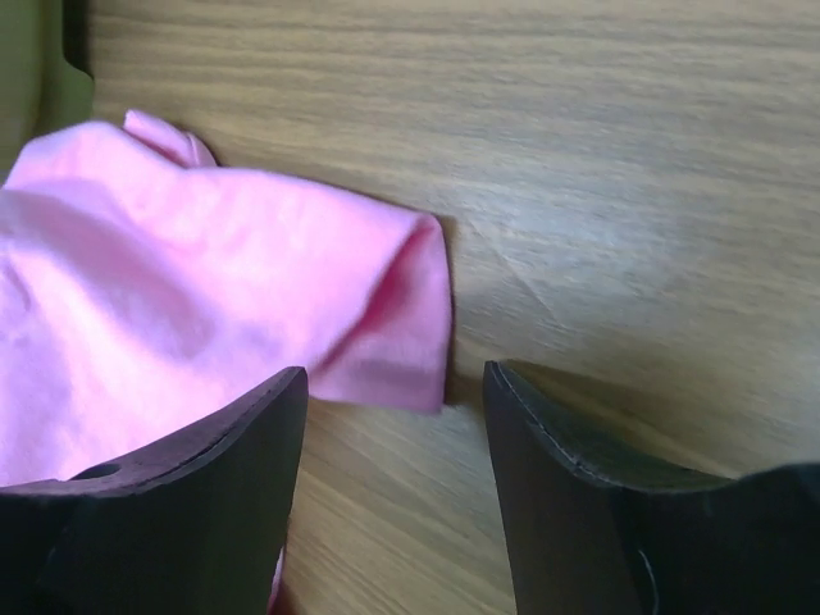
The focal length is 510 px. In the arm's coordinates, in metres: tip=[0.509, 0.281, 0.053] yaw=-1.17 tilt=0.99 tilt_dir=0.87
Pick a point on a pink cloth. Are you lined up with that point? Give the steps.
Pink cloth: pixel (167, 276)
Where the gripper would land if lowered straight down: (409, 373)
Offset right in the image ≈ -0.080 m
Offset up in the image ≈ 0.032 m
Image right, in the arm's axes = (cos(yaw), sin(yaw)) = (cos(-1.17), sin(-1.17)) = (0.390, -0.921)
Image up, in the arm's axes = (-sin(yaw), cos(yaw)) = (0.921, 0.390)
Move = offset right * image right + offset up * image up = -0.080 * (0.390, -0.921) + 0.032 * (0.921, 0.390) = (-0.002, 0.086) m
New position = tip + move = (0.509, 0.281) + (-0.002, 0.086) = (0.507, 0.367) m
Length of the move = sqrt((-0.002)^2 + 0.086^2) = 0.086 m
Lined up (within 0.02 m)? 0.086 >= 0.02, so no
